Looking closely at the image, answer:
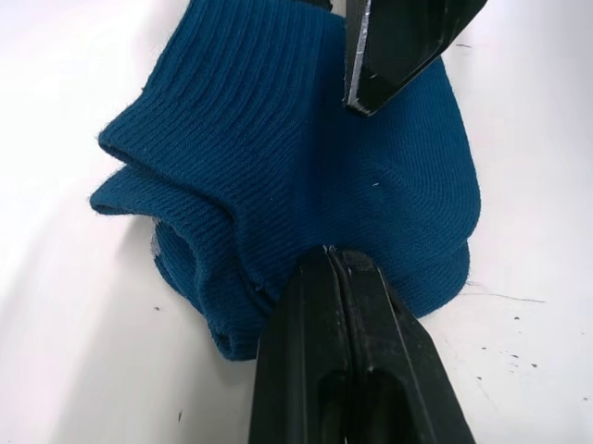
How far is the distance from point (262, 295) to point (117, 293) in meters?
0.052

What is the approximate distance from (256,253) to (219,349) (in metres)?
0.027

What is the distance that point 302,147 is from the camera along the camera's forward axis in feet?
0.312

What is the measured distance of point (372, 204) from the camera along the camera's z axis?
0.096 meters

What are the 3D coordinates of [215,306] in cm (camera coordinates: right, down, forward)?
(-1.8, 2.0, 8.3)

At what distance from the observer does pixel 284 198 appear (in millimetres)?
87

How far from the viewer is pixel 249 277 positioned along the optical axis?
0.268ft

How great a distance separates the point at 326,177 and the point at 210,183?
0.105 ft

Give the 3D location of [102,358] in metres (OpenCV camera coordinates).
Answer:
(-0.054, 0.039, 0.101)

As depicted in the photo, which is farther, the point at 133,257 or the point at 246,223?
the point at 133,257

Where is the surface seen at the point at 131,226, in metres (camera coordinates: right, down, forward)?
(-0.053, 0.002, 0.116)

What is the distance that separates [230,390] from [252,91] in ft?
0.256

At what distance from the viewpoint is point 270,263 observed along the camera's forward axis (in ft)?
0.270

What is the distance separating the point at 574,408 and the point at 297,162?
9.6 centimetres

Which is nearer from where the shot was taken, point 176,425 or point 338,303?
point 338,303

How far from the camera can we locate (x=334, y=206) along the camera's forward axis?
97mm

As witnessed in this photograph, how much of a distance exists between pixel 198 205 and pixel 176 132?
0.058 feet

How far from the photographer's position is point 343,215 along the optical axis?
0.096 meters

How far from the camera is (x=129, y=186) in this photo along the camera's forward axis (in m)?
0.081

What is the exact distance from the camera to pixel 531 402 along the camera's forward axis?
0.309 feet
